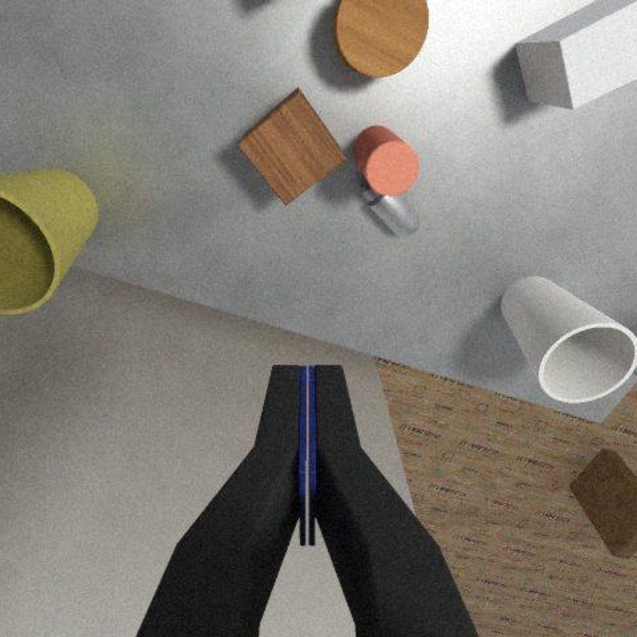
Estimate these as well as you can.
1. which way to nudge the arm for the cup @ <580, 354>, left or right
right
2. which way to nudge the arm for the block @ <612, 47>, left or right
right
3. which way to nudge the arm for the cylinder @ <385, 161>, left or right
right
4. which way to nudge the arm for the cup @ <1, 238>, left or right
left
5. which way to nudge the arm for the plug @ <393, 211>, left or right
right
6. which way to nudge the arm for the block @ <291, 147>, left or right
left
